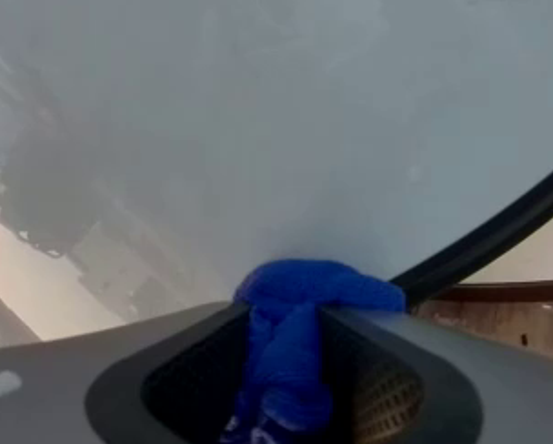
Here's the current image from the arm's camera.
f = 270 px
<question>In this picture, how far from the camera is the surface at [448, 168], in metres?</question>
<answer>roughly 0.086 m</answer>
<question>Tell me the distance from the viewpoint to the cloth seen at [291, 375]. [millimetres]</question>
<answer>roughly 99 mm</answer>
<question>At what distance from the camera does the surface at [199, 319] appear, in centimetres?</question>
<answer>roughly 9.2 cm</answer>
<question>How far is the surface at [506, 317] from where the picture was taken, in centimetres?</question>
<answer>roughly 75.4 cm</answer>
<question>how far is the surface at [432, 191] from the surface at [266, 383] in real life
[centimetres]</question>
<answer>roughly 9.3 cm</answer>
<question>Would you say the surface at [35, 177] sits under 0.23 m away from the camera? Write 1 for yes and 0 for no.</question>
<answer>1</answer>
